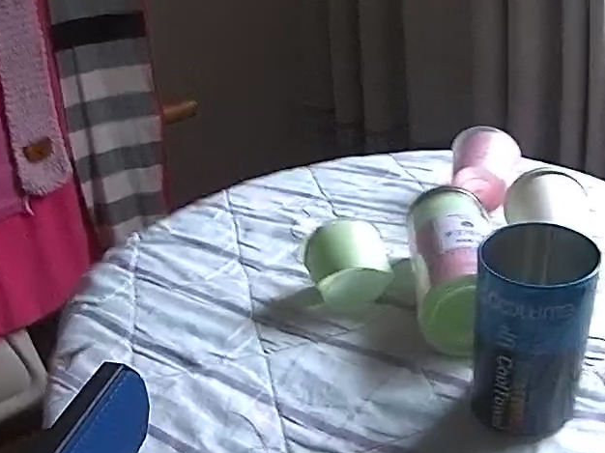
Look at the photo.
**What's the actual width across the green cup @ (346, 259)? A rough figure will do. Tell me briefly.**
0.06 m

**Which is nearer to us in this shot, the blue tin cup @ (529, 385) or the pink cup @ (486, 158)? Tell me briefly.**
That's the blue tin cup.

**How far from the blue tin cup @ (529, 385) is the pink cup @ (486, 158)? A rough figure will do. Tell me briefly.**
About 0.28 m.

